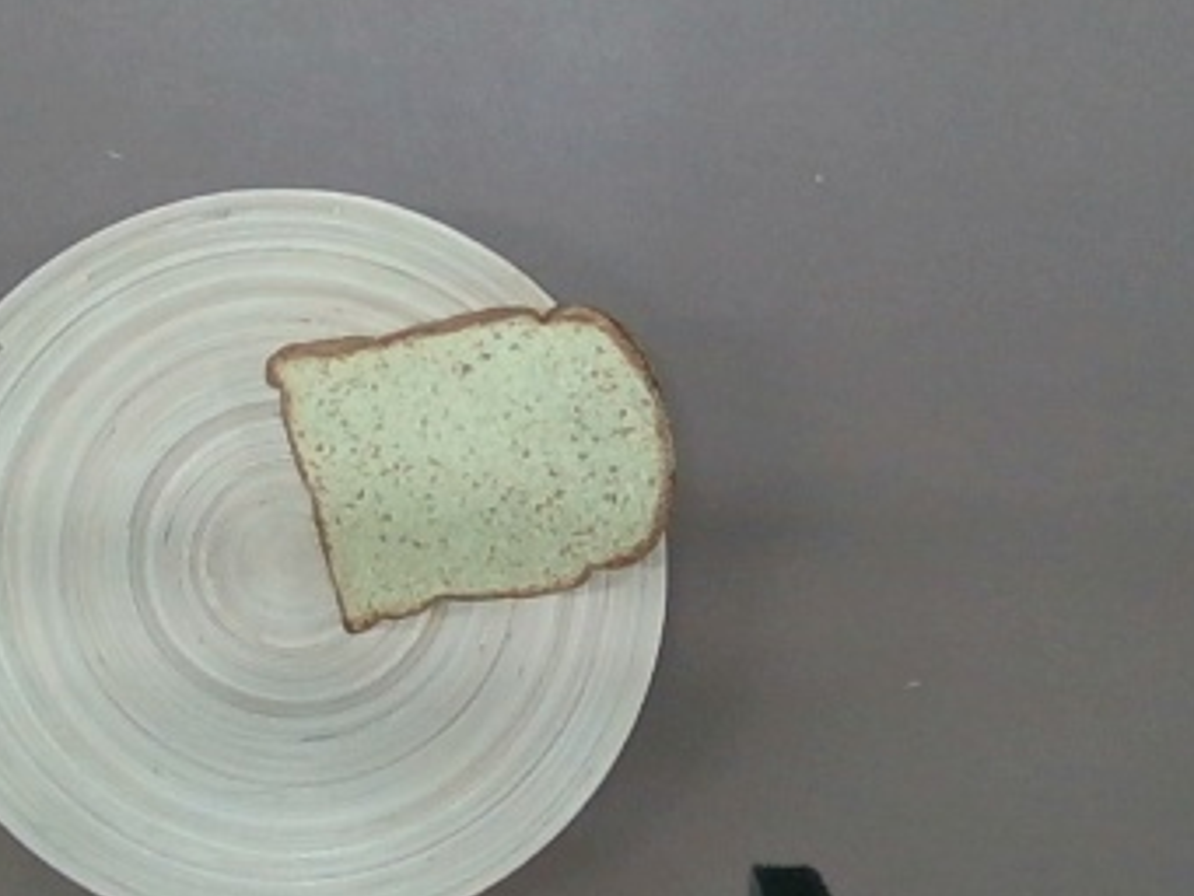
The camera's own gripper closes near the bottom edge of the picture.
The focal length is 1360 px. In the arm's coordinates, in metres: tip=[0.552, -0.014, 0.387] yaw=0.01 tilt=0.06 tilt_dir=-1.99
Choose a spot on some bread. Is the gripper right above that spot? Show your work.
Bread: at (484, 453)
Where the gripper would land: (433, 413)
Gap right in the picture ~ 0.019 m
Gap up in the picture ~ -0.015 m
Picture right, in the arm's axes = (cos(yaw), sin(yaw)) = (cos(0.01), sin(0.01)) = (1.000, 0.010)
Picture up, in the arm's axes = (-sin(yaw), cos(yaw)) = (-0.010, 1.000)
Move = gap right * picture right + gap up * picture up = 0.019 * (1.000, 0.010) + (-0.015) * (-0.010, 1.000) = (0.019, -0.015) m
New position = tip + move = (0.552, -0.014) + (0.019, -0.015) = (0.571, -0.029) m
Distance to move = sqrt(0.019**2 + (-0.015)**2) = 0.024 m
Lined up (within 0.02 m)? 0.024 >= 0.02, so no
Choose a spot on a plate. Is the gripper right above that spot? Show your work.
Plate: at (152, 694)
Where the gripper would land: (433, 413)
Gap right in the picture ~ -0.119 m
Gap up in the picture ~ -0.121 m
Picture right, in the arm's axes = (cos(yaw), sin(yaw)) = (cos(0.01), sin(0.01)) = (1.000, 0.010)
Picture up, in the arm's axes = (-sin(yaw), cos(yaw)) = (-0.010, 1.000)
Move = gap right * picture right + gap up * picture up = -0.119 * (1.000, 0.010) + (-0.121) * (-0.010, 1.000) = (-0.118, -0.122) m
New position = tip + move = (0.552, -0.014) + (-0.118, -0.122) = (0.434, -0.136) m
Distance to move = sqrt((-0.118)**2 + (-0.122)**2) = 0.170 m
Lined up (within 0.02 m)? 0.170 >= 0.02, so no
